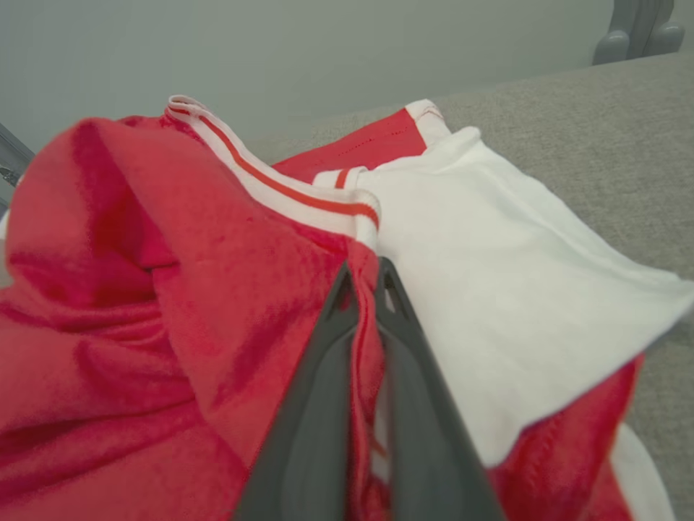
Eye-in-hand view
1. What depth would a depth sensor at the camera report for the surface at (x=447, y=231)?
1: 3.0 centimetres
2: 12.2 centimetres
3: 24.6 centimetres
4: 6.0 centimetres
2
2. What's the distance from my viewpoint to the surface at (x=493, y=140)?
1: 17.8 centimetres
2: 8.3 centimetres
1
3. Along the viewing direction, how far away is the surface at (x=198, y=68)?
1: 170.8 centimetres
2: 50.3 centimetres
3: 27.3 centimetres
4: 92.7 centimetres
2
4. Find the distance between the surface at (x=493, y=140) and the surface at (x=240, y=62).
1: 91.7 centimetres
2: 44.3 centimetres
2
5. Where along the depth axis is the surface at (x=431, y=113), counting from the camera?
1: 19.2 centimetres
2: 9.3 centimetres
1
